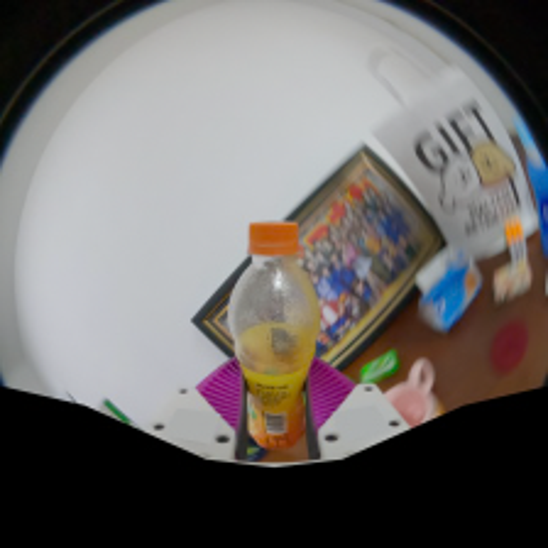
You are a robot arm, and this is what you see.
**Question:** Depth check: is the spot at pixel (245, 226) in front of the spot at pixel (412, 121) from the camera's point of view?
**Answer:** no

**Question:** Report the point-to-point distance between the point at (123, 221) and the spot at pixel (143, 135).
**Answer:** It comes to 29.3cm.

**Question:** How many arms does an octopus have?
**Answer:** Eight arms

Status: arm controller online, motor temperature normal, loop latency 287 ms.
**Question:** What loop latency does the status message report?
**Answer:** The reported loop latency is 287 ms.

**Question:** Estimate the distance between the camera and the point at (123, 221).
**Answer:** About 51.8cm.

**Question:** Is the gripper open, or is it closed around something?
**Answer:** The gripper is closed around a bottle.

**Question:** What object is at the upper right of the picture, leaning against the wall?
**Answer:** It is a white bag with the word GIFT printed on it.

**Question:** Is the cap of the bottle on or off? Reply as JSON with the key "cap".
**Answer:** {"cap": "on"}

